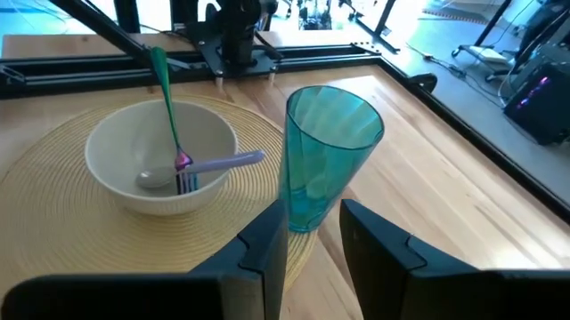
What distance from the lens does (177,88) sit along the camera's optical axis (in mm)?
493

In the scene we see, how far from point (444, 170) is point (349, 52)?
0.38 m

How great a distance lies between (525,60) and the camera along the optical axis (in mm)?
2927

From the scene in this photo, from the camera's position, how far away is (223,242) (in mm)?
320

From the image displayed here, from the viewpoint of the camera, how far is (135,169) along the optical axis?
1.151 feet

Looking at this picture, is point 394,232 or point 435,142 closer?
point 394,232

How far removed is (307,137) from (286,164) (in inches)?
2.12

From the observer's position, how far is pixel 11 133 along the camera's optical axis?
360mm

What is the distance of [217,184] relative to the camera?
0.955 feet

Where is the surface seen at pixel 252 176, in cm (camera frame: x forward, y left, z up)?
(39.1, 5.1, -2.1)

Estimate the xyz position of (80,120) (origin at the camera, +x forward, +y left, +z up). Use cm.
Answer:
(39.6, 29.1, 5.6)

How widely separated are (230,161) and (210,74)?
0.29 metres

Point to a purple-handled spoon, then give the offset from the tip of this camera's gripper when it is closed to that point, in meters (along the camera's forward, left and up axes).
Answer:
[200, 167], offset (0.197, 0.105, 0.011)

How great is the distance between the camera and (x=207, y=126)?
0.36 metres

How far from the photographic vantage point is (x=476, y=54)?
3084 mm

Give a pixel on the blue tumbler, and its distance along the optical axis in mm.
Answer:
[329,156], 236 mm

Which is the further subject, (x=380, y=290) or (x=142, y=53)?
(x=142, y=53)

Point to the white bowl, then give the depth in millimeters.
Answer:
[160,164], 375 millimeters

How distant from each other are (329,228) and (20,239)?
1.066 ft

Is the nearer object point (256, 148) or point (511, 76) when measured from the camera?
point (256, 148)

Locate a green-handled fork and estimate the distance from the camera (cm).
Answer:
[169,98], 35.1 cm
